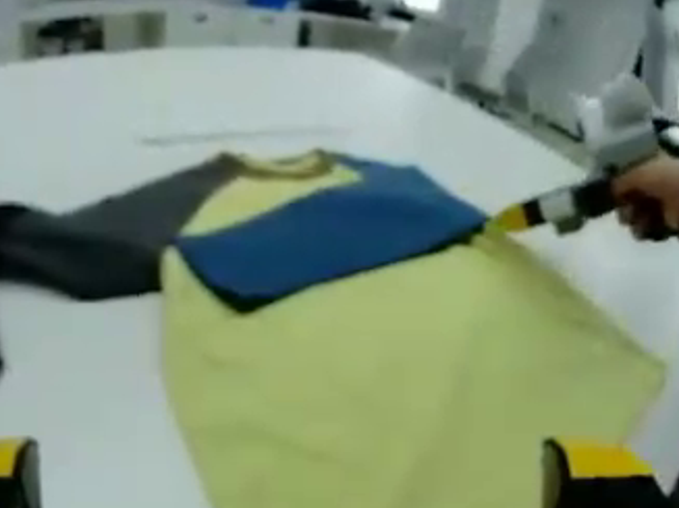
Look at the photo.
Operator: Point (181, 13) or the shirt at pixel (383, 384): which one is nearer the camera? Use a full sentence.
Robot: Between point (181, 13) and the shirt at pixel (383, 384), the lens is nearest to the shirt at pixel (383, 384).
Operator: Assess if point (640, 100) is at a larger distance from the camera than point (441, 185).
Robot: Nope.
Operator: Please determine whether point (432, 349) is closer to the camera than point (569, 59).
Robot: Yep.
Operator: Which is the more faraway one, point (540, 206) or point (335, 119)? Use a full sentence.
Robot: Between point (540, 206) and point (335, 119), the one lying at greater depth is point (335, 119).
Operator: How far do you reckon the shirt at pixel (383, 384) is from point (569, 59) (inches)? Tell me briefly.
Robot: Straight-line distance, the shirt at pixel (383, 384) to point (569, 59): 201.1 in.
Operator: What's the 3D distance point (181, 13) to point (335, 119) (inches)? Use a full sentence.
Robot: Point (181, 13) and point (335, 119) are 73.6 in apart.
